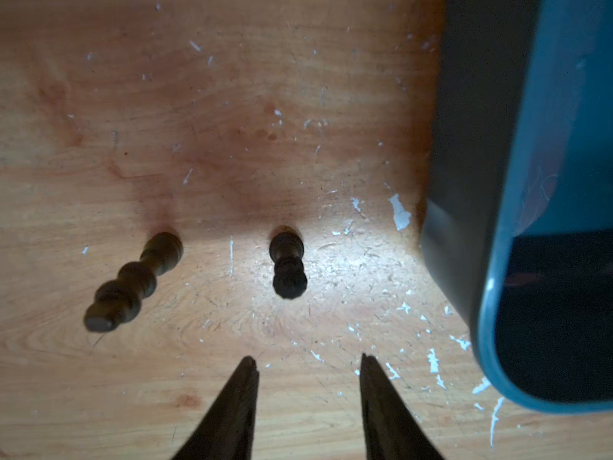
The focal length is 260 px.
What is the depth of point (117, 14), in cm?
10.3
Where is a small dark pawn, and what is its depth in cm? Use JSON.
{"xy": [286, 245], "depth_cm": 12.8}
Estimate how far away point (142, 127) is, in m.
0.116
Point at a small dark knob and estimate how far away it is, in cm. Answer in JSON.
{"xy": [115, 307], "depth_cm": 8.8}
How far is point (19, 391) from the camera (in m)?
0.156
